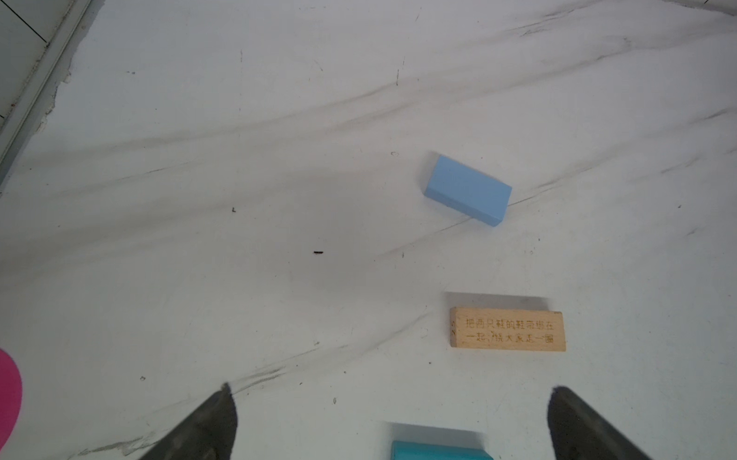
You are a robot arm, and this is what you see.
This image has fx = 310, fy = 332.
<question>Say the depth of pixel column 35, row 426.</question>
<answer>0.187 m.</answer>
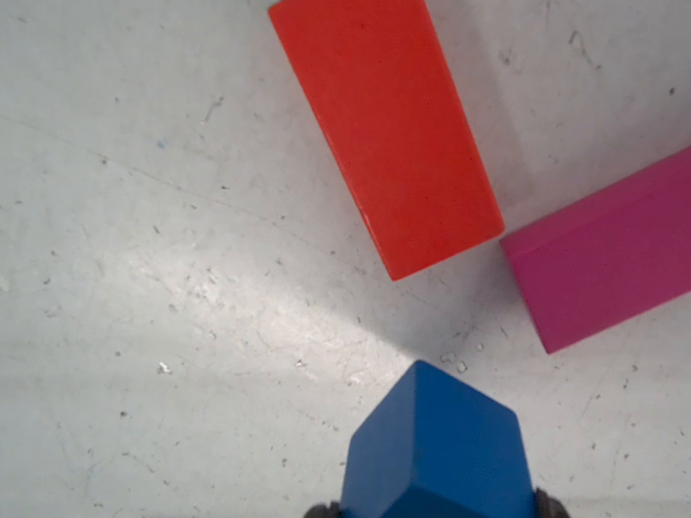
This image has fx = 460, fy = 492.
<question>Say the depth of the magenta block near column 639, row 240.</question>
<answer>0.098 m.</answer>
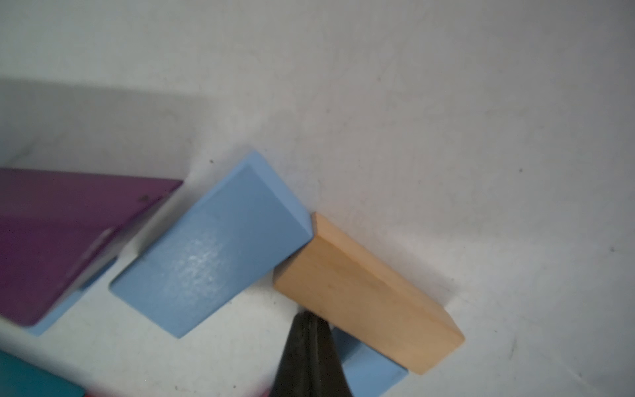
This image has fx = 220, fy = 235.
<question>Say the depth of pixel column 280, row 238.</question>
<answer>0.065 m.</answer>
